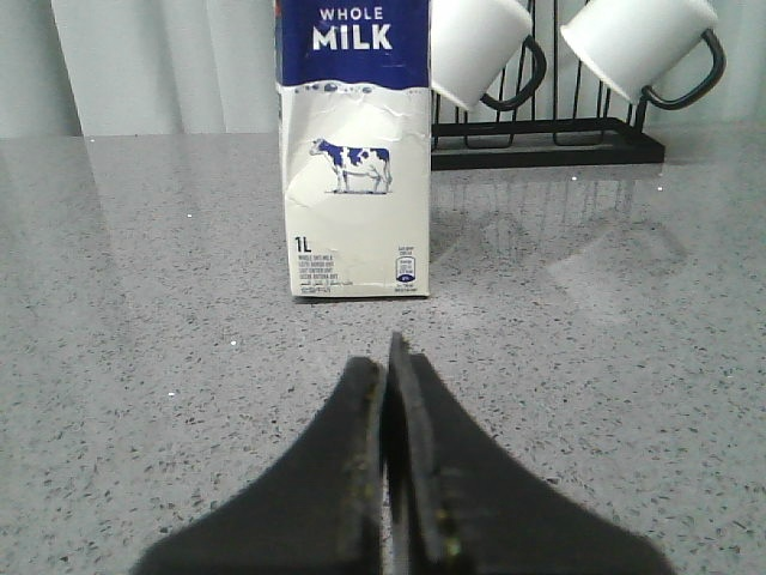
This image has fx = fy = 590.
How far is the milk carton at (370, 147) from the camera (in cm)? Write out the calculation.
Physical span ≈ 7.1 cm
Edges: (280, 149), (428, 147)
Span in pixels = √((428 - 280)² + (149 - 147)²) = 148 px
Depth = focal length × physical span / span in pixels = 590 × 7.1 / 148 = 28.3 cm
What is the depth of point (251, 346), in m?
0.284
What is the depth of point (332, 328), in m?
0.296
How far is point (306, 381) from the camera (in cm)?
25.8
